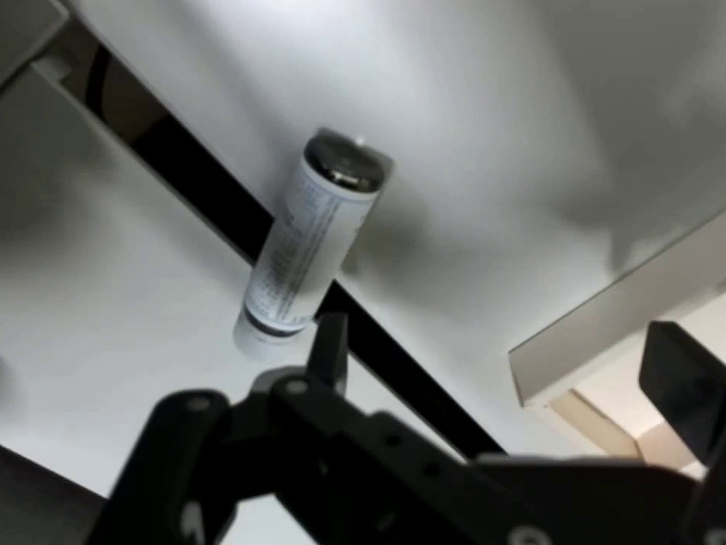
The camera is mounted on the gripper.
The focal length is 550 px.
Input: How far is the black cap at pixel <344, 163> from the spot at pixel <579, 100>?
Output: 0.070m
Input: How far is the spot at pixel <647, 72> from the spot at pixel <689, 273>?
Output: 0.066m
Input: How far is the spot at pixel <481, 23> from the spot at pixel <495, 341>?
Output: 0.118m
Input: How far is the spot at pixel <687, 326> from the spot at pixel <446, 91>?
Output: 0.136m
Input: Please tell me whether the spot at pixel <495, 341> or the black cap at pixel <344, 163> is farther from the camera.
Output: the spot at pixel <495, 341>
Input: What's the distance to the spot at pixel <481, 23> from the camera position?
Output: 0.144m
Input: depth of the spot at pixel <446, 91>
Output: 0.155m
